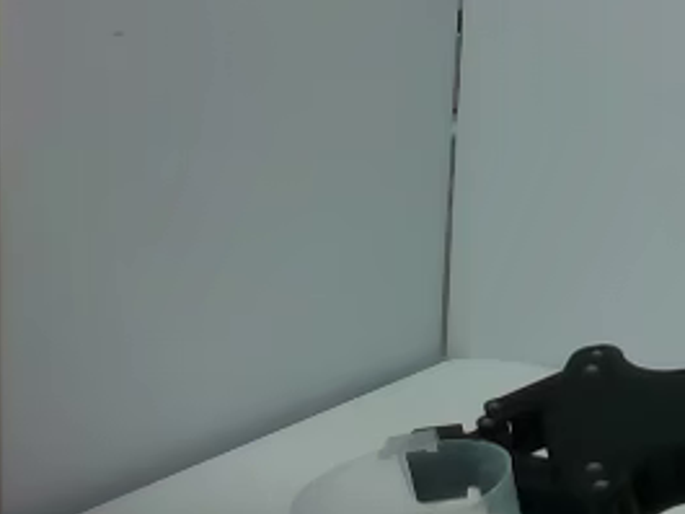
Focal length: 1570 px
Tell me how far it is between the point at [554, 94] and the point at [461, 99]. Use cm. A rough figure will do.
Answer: 6 centimetres
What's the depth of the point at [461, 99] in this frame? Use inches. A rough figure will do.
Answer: 38 inches
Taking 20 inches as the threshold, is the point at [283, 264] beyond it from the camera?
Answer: yes
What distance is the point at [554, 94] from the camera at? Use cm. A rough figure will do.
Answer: 93 centimetres
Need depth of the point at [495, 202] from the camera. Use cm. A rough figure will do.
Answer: 96 centimetres
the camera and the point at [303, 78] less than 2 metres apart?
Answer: yes
